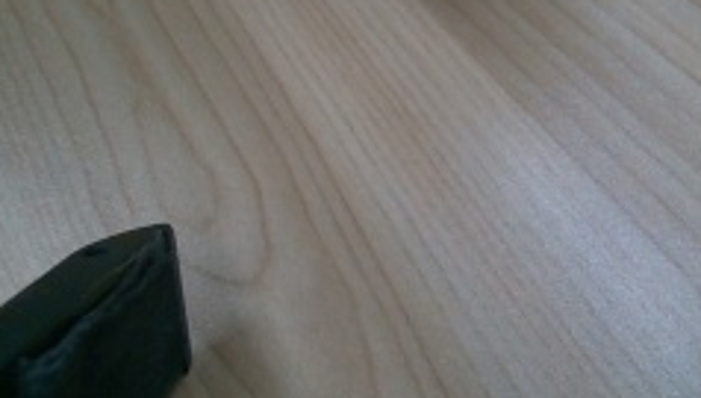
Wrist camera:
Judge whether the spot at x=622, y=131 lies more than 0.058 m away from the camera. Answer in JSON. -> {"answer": true}
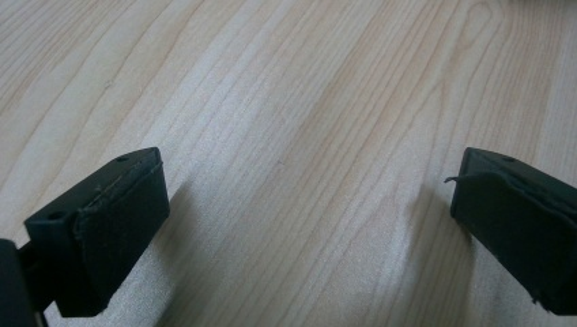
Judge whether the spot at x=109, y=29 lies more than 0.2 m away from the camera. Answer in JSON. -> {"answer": false}
